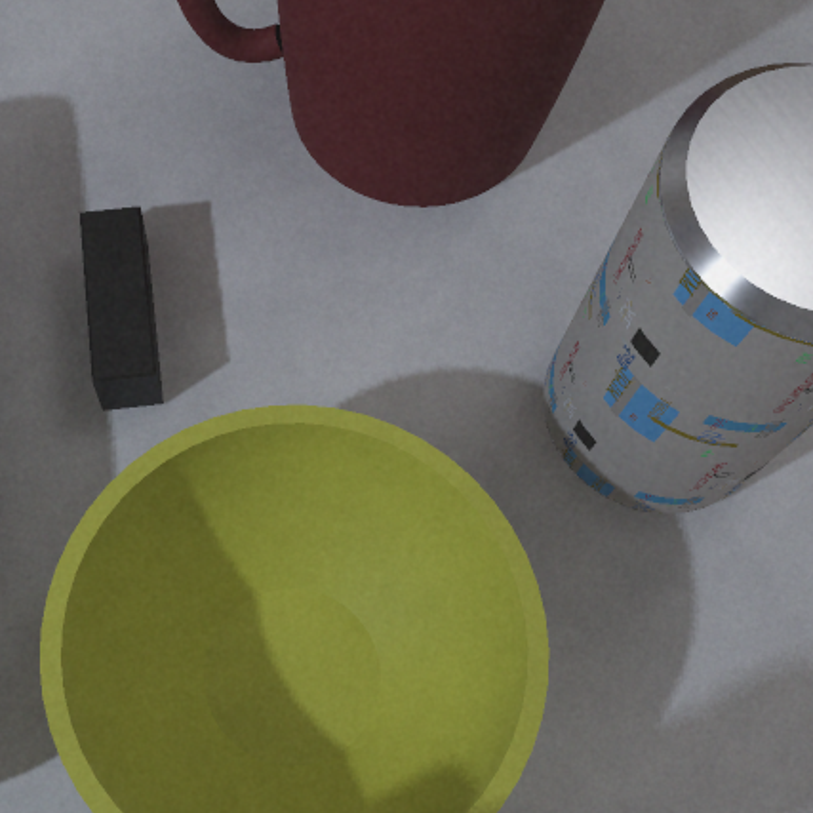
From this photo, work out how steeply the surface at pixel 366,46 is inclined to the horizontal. 88°.
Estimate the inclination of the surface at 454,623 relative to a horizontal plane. 52°.
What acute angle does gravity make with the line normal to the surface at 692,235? 44°.
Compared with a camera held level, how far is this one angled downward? 67°.
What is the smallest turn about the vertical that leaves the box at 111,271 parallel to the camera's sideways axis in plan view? 81°.
